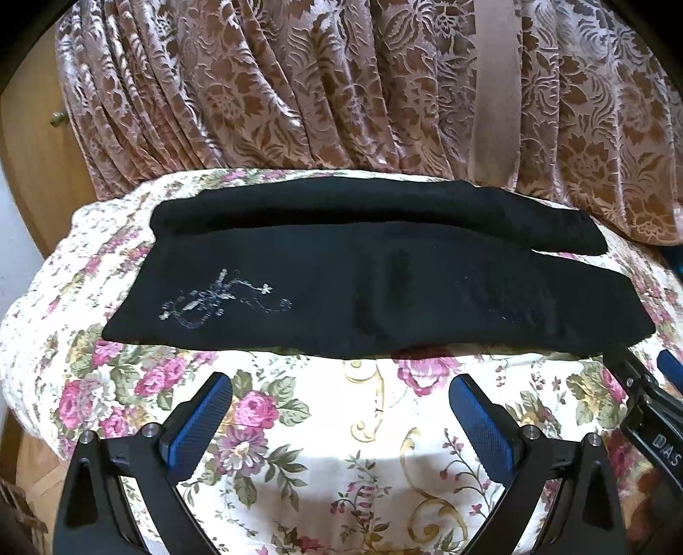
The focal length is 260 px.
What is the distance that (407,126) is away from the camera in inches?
17.02

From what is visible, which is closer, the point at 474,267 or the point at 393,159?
the point at 474,267

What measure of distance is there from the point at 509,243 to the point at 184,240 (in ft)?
1.519

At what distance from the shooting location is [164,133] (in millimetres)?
423

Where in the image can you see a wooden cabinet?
[39, 162]

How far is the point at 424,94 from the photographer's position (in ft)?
1.118

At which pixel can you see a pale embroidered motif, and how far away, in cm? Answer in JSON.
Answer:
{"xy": [218, 301], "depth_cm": 24.8}

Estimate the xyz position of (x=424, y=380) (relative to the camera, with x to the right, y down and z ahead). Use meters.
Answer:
(0.068, 0.066, 0.193)

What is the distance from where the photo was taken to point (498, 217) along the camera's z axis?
12.88 inches

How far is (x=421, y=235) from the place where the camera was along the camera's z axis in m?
0.299

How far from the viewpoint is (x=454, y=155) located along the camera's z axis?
0.473 m

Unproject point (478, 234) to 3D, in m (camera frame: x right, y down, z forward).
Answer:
(0.187, -0.083, 0.308)

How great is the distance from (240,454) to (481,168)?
1.967 feet

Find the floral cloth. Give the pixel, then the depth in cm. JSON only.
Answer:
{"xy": [342, 448], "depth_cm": 16.0}

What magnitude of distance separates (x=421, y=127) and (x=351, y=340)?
434mm

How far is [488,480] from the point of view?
130mm

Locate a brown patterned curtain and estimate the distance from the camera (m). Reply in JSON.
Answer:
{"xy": [342, 86], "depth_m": 0.368}

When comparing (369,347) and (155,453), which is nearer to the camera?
(155,453)

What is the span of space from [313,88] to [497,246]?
41.7 centimetres

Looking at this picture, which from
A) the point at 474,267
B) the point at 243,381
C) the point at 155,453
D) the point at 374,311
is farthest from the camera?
the point at 474,267

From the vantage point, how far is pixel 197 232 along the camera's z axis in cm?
34.0
